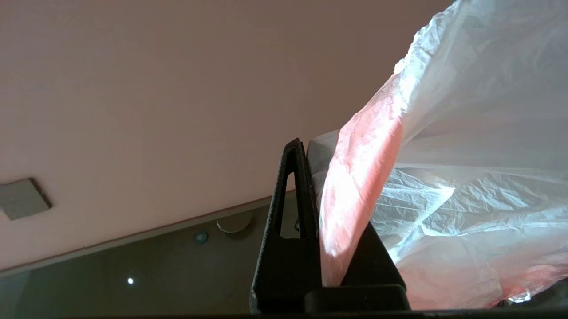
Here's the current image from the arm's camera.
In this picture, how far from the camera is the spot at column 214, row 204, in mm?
727mm
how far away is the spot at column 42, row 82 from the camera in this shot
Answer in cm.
56.0cm
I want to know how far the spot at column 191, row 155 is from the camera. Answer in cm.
66.7cm
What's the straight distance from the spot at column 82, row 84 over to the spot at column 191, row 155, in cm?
25.7cm
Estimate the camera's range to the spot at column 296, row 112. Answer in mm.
666mm
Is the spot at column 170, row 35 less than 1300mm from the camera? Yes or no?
yes
